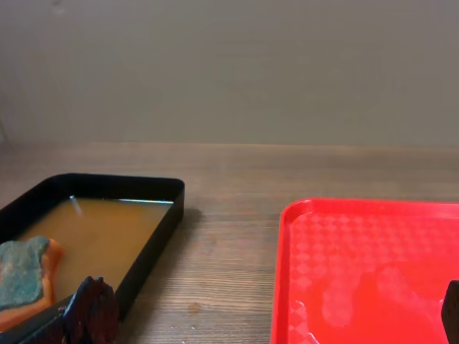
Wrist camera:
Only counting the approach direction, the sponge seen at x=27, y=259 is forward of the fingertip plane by 170 mm.
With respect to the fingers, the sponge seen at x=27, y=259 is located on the left.
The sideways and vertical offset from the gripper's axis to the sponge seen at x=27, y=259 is 234 mm to the left and 124 mm down.
